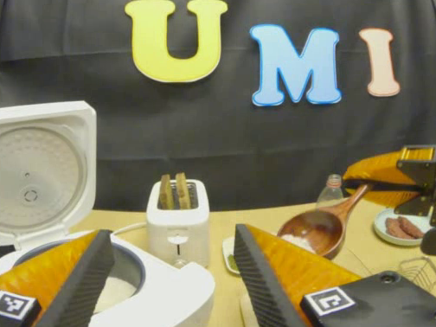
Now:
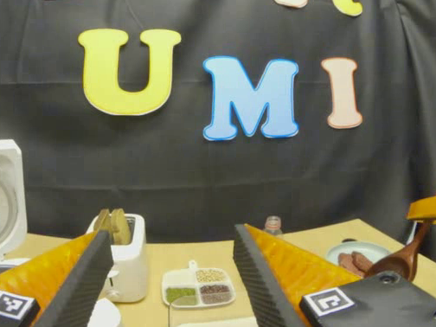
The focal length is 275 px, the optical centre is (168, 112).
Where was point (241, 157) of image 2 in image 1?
[289, 122]
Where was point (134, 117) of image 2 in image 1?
[184, 84]
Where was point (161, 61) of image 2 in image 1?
[209, 29]
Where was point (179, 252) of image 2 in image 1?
[236, 218]
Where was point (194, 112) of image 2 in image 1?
[242, 79]
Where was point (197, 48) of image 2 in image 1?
[242, 17]
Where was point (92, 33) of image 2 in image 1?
[139, 3]
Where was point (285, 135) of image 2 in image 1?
[330, 101]
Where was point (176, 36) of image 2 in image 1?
[222, 5]
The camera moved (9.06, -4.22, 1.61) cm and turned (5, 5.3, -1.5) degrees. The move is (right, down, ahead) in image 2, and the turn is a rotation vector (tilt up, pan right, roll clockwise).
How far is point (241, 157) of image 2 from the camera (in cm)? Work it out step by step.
Match in image 1: (289, 122)
Lens distortion: too large to triangulate
Depth ≈ 95.2 cm
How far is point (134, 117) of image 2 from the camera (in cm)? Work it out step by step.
Match in image 1: (184, 84)
Lens distortion: too large to triangulate
Depth ≈ 93.2 cm
